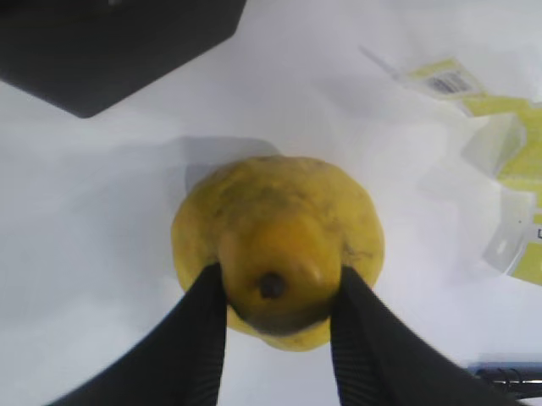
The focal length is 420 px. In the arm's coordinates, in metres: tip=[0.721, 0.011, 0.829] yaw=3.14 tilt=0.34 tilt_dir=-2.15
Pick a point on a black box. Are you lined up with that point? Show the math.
Black box: at (80, 54)
Spot straight below the gripper: (279, 298)
Offset right in the image ≈ -0.049 m
Offset up in the image ≈ 0.065 m
Image right, in the arm's axes = (cos(yaw), sin(yaw)) = (cos(3.14), sin(3.14)) = (-1.000, 0.002)
Image up, in the arm's axes = (-sin(yaw), cos(yaw)) = (-0.002, -1.000)
Move = offset right × image right + offset up × image up = -0.049 × (-1.000, 0.002) + 0.065 × (-0.002, -1.000) = (0.049, -0.065) m
Goal = tip + move = (0.721, 0.011) + (0.049, -0.065) = (0.770, -0.054) m
Distance to move = √(0.049² + (-0.065)²) = 0.081 m
Lined up (within 0.02 m)? 0.081 ≥ 0.02, so no
